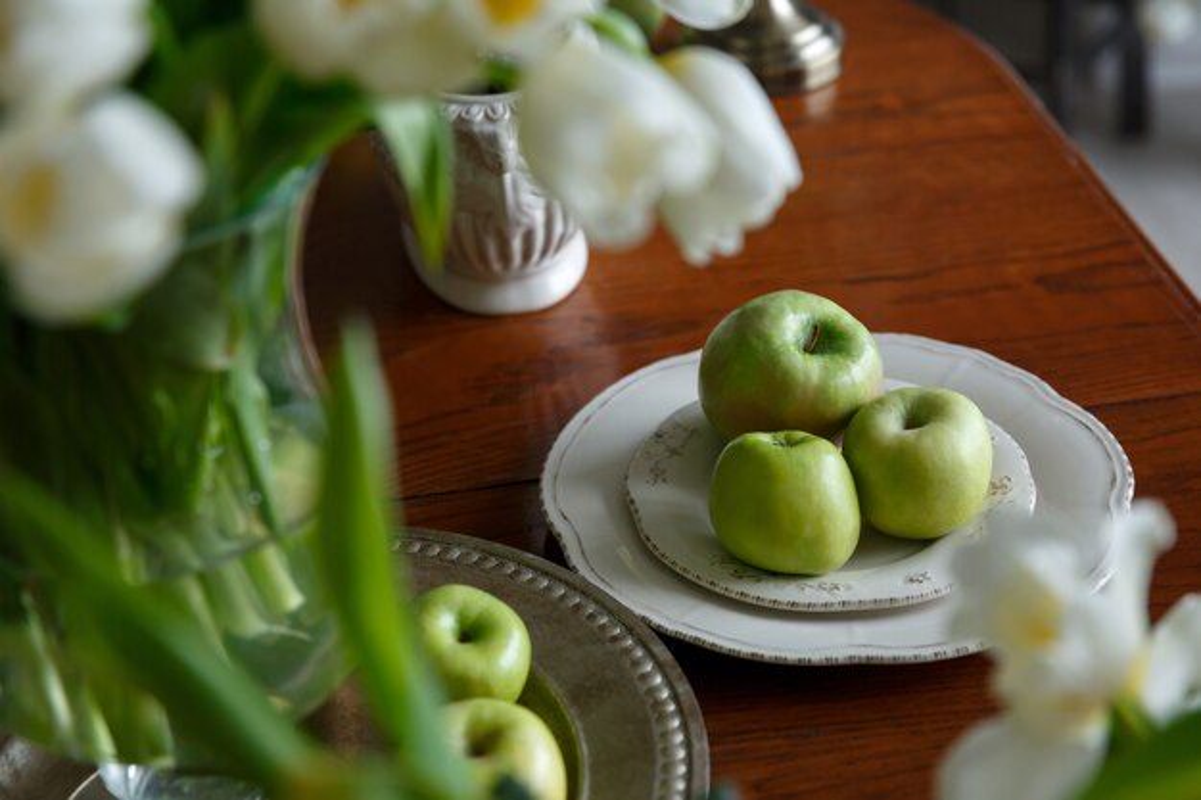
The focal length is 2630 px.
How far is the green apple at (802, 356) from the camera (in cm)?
125.6
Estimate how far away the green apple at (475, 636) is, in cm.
111.9
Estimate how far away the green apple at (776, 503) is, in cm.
118.3
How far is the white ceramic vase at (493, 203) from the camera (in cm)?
141.9
